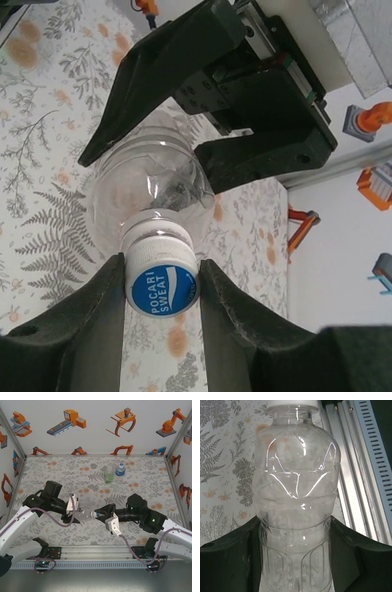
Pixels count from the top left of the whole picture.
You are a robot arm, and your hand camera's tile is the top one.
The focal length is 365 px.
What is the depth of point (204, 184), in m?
0.196
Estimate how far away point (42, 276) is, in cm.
39.8
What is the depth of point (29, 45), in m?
0.464
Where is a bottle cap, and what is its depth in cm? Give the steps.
Position in the image: (161, 283)
Edges: (125, 266), (197, 260)
Apparent size = sqrt((197 - 125)^2 + (266 - 260)^2) = 72 px
Real size ≈ 2.8 cm
Distance = focal length * real size / apparent size = 365 * 2.8 / 72 = 14.2 cm
